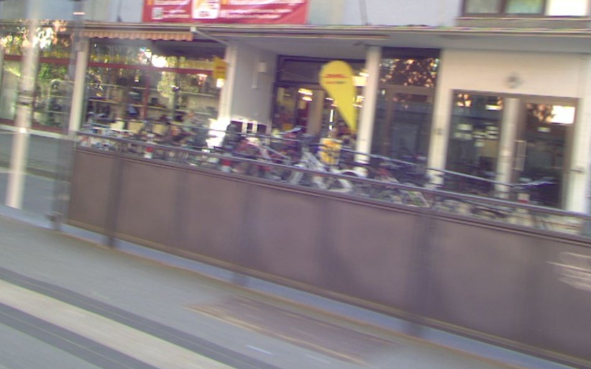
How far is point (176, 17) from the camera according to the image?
15.2m

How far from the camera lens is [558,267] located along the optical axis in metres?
3.72

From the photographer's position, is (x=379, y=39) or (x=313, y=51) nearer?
(x=379, y=39)

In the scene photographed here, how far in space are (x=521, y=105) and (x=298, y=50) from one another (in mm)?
5921

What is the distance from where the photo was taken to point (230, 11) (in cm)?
1429

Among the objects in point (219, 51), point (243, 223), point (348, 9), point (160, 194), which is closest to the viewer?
point (243, 223)

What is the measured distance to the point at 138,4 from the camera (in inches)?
697

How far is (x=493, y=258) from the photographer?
389 centimetres

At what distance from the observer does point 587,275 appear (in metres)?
3.65

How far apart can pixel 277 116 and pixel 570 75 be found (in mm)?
10248

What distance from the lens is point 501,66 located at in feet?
41.4

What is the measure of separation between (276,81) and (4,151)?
7.46m

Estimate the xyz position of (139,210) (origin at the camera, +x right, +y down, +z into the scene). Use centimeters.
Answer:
(-136, 22, 535)

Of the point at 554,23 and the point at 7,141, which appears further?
the point at 7,141

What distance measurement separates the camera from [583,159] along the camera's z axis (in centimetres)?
1192

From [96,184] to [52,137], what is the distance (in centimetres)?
1525

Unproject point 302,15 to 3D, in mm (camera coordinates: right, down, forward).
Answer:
(155, -3607, 13357)

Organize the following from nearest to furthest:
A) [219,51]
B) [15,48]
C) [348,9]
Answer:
[348,9]
[219,51]
[15,48]

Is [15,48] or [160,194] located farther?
[15,48]

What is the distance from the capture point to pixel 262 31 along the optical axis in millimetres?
13764

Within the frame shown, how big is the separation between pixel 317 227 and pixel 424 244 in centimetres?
80

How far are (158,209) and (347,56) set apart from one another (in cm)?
1151

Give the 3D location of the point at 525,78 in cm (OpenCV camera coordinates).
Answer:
(465, -206, 1239)
